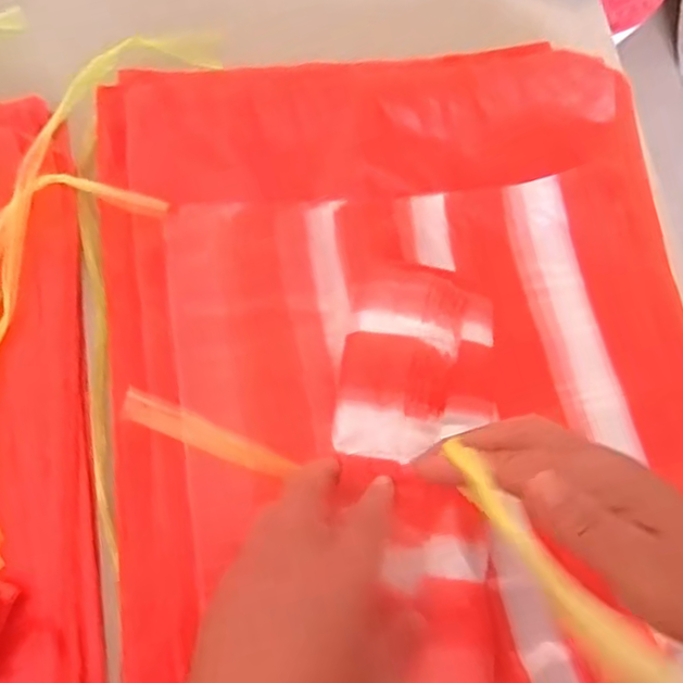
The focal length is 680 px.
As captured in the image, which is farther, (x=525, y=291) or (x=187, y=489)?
(x=525, y=291)

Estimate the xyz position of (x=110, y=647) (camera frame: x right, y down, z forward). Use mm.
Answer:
(-137, 181, 380)

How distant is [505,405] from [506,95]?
0.767 ft

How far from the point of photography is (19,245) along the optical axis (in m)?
0.448

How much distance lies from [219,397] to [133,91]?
216mm

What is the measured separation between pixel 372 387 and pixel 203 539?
13.3cm

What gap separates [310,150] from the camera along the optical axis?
488 mm

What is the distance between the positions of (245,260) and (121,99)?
0.137m

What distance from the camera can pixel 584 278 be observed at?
491mm

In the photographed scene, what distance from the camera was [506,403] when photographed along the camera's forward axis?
43.4 centimetres

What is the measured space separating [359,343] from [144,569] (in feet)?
0.613

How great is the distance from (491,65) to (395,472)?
1.041 ft

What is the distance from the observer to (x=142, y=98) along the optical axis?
456 millimetres

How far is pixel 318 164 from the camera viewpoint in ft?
1.603

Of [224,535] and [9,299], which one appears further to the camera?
[9,299]

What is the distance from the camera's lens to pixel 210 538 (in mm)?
383

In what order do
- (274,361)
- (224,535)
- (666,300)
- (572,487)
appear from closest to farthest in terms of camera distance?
(572,487)
(224,535)
(274,361)
(666,300)

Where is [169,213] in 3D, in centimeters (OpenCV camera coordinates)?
(-11.6, -8.6, 45.5)

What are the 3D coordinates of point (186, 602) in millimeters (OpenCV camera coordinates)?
(-88, 148, 370)

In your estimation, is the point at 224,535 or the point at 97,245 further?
the point at 97,245

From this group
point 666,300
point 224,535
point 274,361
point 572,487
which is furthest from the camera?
point 666,300

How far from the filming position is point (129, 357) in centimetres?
42.9

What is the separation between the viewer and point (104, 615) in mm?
385
